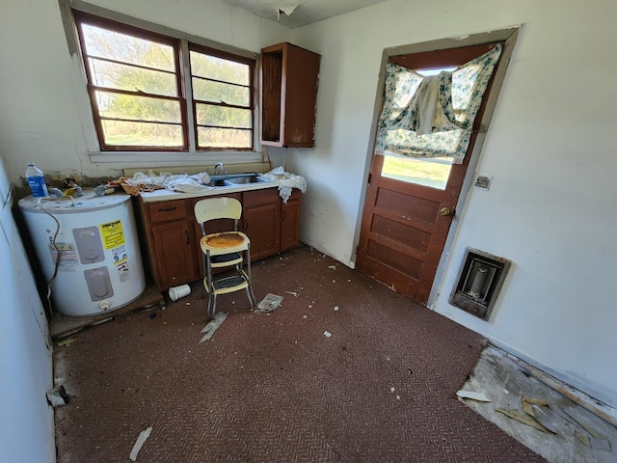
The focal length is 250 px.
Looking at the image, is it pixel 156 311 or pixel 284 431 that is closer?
pixel 284 431

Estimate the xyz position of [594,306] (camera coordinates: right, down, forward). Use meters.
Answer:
(1.78, 0.47, 1.59)

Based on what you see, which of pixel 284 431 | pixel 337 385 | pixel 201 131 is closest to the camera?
pixel 284 431

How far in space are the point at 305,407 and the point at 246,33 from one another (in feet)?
11.0

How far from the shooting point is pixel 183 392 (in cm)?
151

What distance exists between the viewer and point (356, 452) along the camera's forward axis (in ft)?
4.21

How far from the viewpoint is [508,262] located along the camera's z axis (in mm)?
1862

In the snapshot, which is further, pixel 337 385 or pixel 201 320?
pixel 201 320

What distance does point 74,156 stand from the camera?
6.82ft

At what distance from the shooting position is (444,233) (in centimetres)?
216

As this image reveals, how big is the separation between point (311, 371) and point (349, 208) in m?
1.72

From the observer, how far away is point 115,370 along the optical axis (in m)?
1.60

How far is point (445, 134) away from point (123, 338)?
9.40 feet

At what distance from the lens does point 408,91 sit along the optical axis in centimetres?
215

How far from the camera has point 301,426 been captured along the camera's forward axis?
138cm

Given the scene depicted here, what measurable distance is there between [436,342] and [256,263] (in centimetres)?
192

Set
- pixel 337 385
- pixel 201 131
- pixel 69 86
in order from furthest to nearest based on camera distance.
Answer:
pixel 201 131, pixel 69 86, pixel 337 385

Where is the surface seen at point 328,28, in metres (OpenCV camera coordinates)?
(0.20, -2.08, 2.61)

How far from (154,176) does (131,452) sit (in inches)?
82.1

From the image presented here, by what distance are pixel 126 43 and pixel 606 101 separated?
3343 mm

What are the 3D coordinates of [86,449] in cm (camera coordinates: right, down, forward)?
(-106, 104, 122)

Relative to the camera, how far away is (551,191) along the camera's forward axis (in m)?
1.63

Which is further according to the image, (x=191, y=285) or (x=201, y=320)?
(x=191, y=285)
